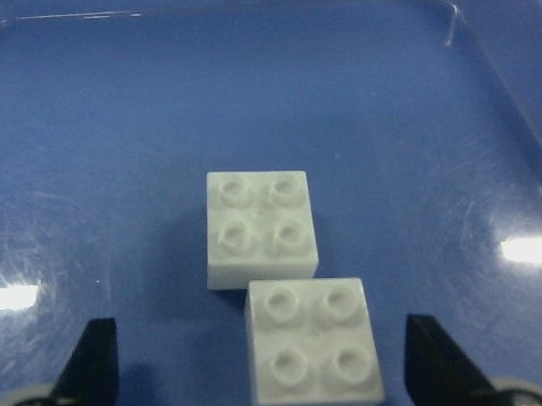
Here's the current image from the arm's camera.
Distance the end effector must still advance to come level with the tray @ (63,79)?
approximately 2.6 in
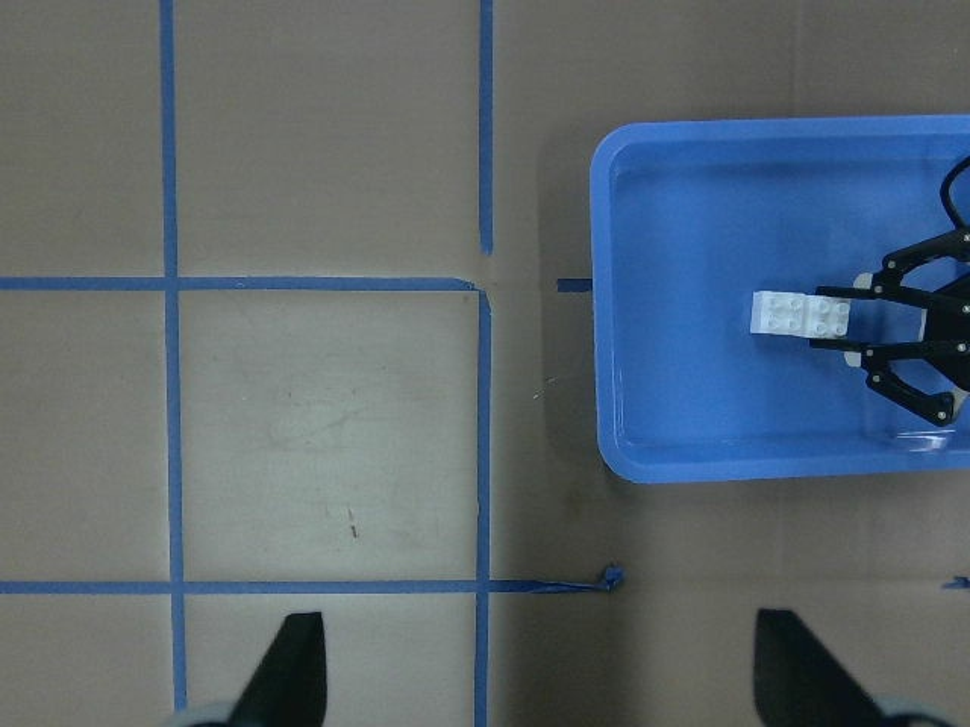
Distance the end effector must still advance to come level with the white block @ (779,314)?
approximately 14.8 in
